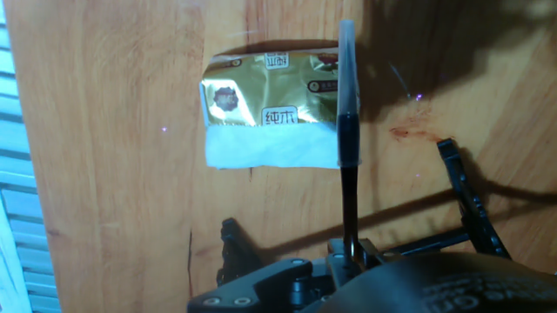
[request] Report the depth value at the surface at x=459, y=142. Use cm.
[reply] 38.1
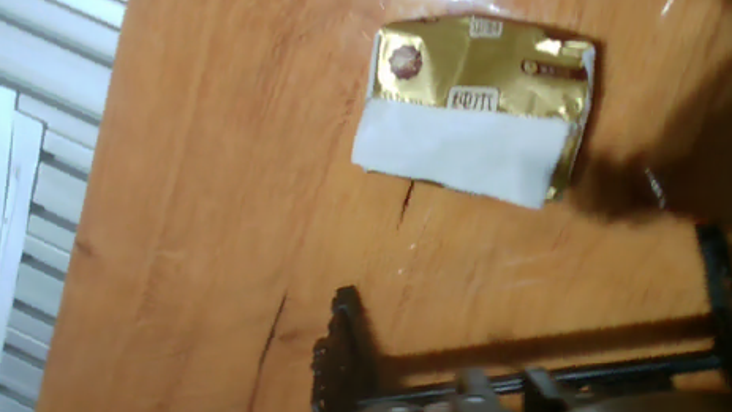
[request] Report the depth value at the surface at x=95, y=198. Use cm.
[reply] 54.2
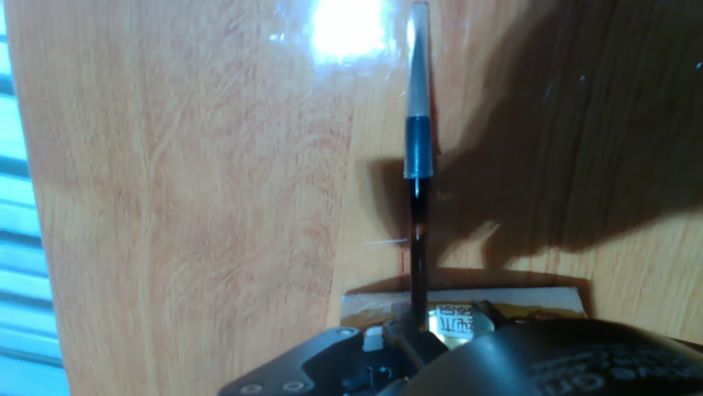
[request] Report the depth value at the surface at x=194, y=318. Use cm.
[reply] 29.3
